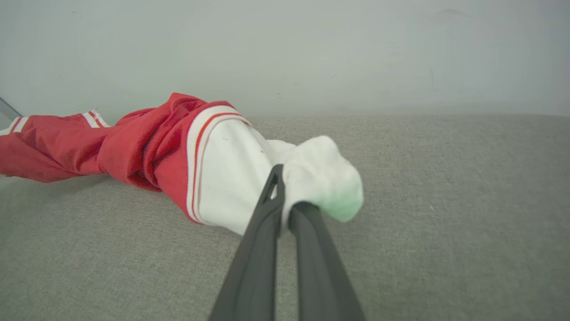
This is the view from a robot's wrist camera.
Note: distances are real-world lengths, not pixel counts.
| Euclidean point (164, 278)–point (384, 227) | 0.171 meters. |
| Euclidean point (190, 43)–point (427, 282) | 0.472 meters. |
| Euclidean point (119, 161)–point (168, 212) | 0.062 meters. |
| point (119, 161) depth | 0.188 meters. |
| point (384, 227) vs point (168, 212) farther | Point (168, 212). |
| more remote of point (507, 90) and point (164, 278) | Point (507, 90). |
